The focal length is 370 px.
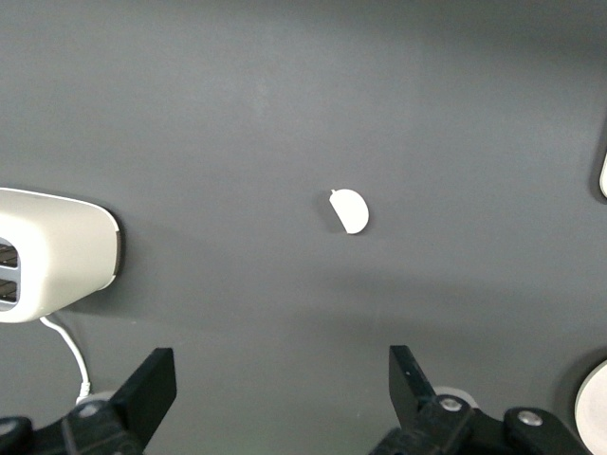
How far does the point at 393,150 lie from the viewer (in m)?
0.521

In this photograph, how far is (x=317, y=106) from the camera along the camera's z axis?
20.39 inches

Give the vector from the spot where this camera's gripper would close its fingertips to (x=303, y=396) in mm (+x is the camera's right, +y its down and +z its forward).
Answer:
(6, 204, 426)

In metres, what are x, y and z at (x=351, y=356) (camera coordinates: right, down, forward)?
(0.070, 0.196, 0.574)

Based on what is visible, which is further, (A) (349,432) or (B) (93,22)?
(A) (349,432)

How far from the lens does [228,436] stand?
2.006ft

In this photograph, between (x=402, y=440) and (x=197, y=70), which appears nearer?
(x=402, y=440)

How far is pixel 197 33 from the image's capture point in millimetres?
512

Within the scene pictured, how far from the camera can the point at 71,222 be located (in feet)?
1.561

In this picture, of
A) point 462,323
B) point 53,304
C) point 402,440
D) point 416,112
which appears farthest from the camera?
point 462,323

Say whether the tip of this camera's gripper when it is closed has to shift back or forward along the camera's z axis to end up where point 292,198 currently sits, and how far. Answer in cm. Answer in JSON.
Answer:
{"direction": "forward", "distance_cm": 37.7}

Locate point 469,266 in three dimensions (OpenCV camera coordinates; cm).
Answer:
(24.1, 5.2, 54.0)

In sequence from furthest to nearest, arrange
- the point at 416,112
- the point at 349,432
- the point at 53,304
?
the point at 349,432, the point at 416,112, the point at 53,304

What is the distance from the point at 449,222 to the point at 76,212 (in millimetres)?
524

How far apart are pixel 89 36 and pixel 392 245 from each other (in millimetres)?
531

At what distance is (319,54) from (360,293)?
349mm

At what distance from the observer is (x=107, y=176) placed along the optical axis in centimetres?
55.3

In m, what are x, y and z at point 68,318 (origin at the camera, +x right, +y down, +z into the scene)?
(-0.388, 0.141, 0.595)

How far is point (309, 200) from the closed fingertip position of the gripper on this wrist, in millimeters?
391

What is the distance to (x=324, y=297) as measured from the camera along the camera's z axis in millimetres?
562

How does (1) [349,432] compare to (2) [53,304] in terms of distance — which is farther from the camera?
(1) [349,432]

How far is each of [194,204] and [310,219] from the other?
175 millimetres

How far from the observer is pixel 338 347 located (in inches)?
22.56

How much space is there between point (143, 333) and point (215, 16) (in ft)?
1.609

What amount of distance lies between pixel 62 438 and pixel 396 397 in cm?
10.7

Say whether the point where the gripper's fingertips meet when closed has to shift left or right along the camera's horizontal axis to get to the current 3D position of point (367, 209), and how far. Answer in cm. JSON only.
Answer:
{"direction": "right", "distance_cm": 9.9}

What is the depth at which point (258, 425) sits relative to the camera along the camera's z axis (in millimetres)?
604
